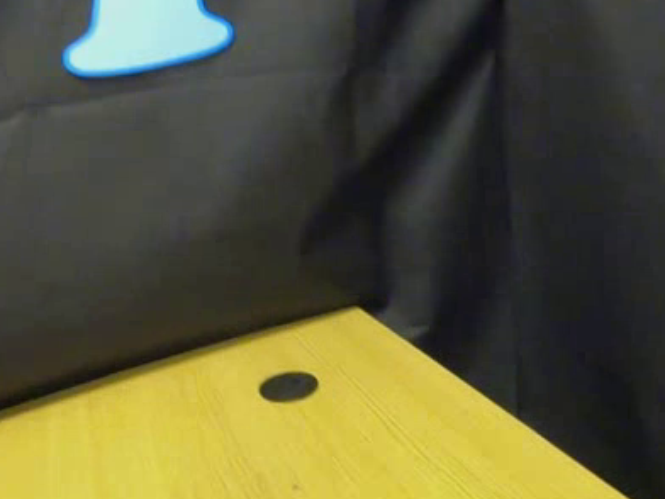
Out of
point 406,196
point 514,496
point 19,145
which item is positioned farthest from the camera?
point 406,196

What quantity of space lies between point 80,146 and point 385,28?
0.46 metres

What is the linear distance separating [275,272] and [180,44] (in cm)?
34.0

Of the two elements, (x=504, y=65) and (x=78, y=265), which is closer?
(x=78, y=265)

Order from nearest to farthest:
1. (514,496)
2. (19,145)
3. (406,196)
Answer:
(514,496)
(19,145)
(406,196)

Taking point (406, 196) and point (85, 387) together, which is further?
point (406, 196)

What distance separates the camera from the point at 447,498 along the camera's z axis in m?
0.31

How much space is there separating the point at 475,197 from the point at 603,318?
0.30 m

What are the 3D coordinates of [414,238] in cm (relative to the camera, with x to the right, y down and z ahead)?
(12.3, -2.1, 82.2)

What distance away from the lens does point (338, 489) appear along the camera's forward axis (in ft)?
1.10

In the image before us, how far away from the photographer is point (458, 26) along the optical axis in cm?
80.6

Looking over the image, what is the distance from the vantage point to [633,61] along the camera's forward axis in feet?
2.10

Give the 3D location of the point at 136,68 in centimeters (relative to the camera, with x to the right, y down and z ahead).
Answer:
(-22.2, -24.5, 56.1)

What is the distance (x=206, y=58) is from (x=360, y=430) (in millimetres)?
501

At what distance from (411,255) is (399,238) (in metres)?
0.04

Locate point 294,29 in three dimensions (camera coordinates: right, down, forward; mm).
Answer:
(-59, -333, 664)

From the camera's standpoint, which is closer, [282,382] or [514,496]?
[514,496]

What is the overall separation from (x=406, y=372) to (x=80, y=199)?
379 mm

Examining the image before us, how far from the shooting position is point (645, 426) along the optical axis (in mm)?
624

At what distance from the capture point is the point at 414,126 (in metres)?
0.80

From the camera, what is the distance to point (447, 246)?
849 mm

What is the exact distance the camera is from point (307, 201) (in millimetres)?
658

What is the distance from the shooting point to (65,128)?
0.52 m
